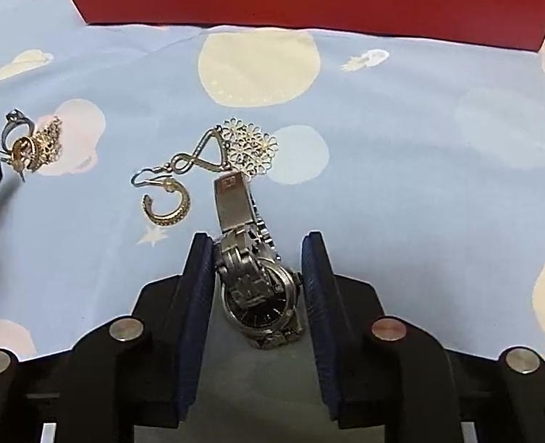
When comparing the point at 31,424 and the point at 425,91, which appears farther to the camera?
the point at 425,91

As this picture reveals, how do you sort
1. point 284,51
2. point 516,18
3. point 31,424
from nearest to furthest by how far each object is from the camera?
point 31,424
point 516,18
point 284,51

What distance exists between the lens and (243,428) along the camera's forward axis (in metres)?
0.125

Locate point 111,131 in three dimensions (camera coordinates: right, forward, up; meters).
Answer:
(-0.070, 0.182, 0.037)

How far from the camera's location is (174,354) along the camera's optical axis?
0.080 m

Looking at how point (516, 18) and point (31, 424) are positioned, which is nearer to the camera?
point (31, 424)

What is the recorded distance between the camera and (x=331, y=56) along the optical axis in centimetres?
17.8

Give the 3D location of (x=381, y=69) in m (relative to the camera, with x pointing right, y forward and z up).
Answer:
(0.046, 0.172, 0.061)

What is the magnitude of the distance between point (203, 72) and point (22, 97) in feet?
0.345

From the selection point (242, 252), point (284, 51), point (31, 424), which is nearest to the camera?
point (31, 424)

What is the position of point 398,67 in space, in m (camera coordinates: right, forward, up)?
(0.053, 0.170, 0.061)

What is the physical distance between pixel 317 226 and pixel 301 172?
0.071ft

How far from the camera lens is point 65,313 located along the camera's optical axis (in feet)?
0.491

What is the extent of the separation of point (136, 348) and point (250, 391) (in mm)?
61

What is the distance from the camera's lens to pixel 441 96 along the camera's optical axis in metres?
0.162

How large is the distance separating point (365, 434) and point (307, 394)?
0.021 metres

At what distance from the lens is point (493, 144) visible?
0.149 metres

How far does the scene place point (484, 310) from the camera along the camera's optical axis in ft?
0.416

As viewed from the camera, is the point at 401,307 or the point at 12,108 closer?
the point at 401,307

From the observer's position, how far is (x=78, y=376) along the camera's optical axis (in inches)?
2.72

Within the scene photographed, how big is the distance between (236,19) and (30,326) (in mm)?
161

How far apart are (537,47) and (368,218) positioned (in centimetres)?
10.9

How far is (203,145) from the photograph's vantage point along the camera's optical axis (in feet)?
0.562
